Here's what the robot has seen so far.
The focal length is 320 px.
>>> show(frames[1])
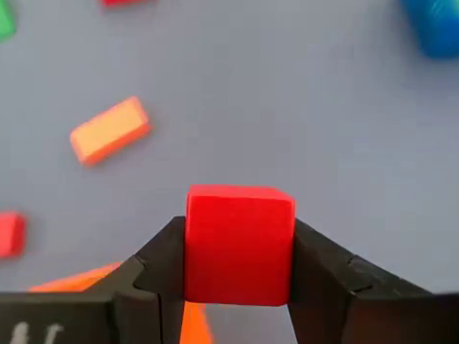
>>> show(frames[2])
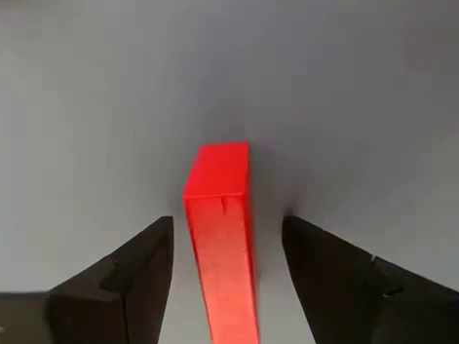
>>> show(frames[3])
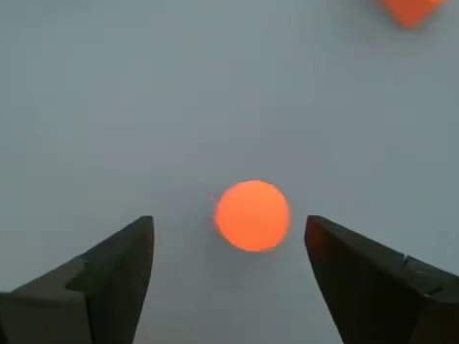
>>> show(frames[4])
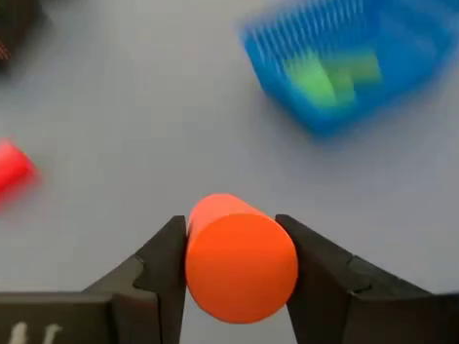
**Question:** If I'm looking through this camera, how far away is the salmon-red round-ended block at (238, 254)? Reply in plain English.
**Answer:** 0.076 m from the camera.

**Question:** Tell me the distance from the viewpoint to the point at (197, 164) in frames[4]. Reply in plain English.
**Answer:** Roughly 0.264 m.

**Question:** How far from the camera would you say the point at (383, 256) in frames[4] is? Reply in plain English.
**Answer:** I'd say 0.206 m.

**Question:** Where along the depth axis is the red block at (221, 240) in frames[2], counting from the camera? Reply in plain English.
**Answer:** It's 0.083 m away.

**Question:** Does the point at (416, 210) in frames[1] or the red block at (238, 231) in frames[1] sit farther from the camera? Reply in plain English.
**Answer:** The farther one is the point at (416, 210) in frames[1].

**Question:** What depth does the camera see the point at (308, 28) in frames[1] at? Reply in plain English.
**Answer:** Roughly 0.301 m from the viewpoint.

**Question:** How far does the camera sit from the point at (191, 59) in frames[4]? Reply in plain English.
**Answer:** The point at (191, 59) in frames[4] sits about 0.339 m away.

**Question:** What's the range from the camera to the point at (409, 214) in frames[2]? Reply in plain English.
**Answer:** Its depth is about 0.107 m.

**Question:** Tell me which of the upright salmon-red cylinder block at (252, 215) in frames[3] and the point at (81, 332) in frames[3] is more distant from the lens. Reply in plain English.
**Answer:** The upright salmon-red cylinder block at (252, 215) in frames[3], it's more distant.

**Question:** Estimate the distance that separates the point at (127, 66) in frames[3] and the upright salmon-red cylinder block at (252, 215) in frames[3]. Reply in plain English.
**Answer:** Roughly 0.134 m.

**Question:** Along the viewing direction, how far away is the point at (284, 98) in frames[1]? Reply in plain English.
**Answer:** It's about 0.273 m away.

